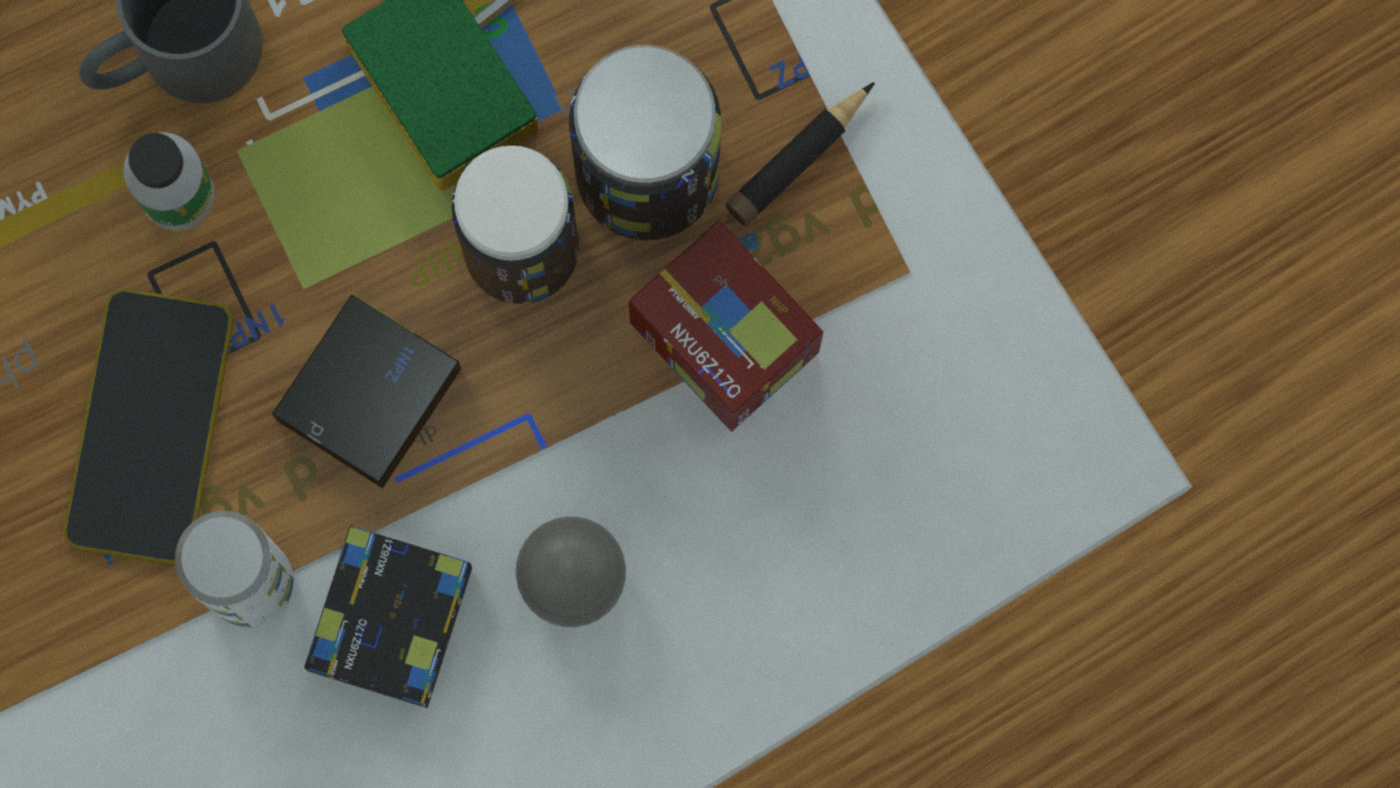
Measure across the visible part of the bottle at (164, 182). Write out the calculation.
True span ≈ 4.3 cm
Edges: (137, 201), (199, 160)
Span in pixels = √((199 − 137)² + (201 − 160)²) = 74 px
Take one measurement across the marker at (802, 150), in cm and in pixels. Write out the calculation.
True span ≈ 11.8 cm
Edges: (733, 216), (873, 83)
Span in pixels = √((873 − 733)² + (216 − 83)²) = 193 px
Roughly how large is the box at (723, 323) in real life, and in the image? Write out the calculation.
True span ≈ 9.6 cm
Edges: (669, 265), (781, 386)
Span in pixels = √((781 − 669)² + (386 − 265)²) = 165 px
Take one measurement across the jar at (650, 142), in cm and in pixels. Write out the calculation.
True span ≈ 8.4 cm
Edges: (571, 142), (719, 142)
Span in pixels = 719 − 571 = 148 px
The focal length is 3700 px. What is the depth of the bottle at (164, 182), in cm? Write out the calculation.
Depth = focal length × true span / span in pixels = 3700 × 4.3 / 74 = 215.0 cm
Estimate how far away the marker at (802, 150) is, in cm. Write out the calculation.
Depth = focal length × true span / span in pixels = 3700 × 11.8 / 193 = 226.2 cm
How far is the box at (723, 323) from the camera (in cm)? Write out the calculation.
Depth = focal length × true span / span in pixels = 3700 × 9.6 / 165 = 215.3 cm
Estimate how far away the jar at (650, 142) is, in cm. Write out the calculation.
Depth = focal length × true span / span in pixels = 3700 × 8.4 / 148 = 210.0 cm
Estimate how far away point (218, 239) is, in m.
2.22
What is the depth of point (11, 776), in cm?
216.9
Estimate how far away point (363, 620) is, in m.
2.15
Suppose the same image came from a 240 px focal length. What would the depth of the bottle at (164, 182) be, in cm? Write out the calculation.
Depth = focal length × true span / span in pixels = 240 × 4.3 / 74 = 13.9 cm
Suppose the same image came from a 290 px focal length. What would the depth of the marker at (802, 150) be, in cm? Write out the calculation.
Depth = focal length × true span / span in pixels = 290 × 11.8 / 193 = 17.7 cm
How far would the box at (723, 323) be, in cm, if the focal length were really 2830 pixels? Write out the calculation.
Depth = focal length × true span / span in pixels = 2830 × 9.6 / 165 = 164.7 cm
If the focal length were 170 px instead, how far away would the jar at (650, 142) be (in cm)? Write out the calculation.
Depth = focal length × true span / span in pixels = 170 × 8.4 / 148 = 9.6 cm
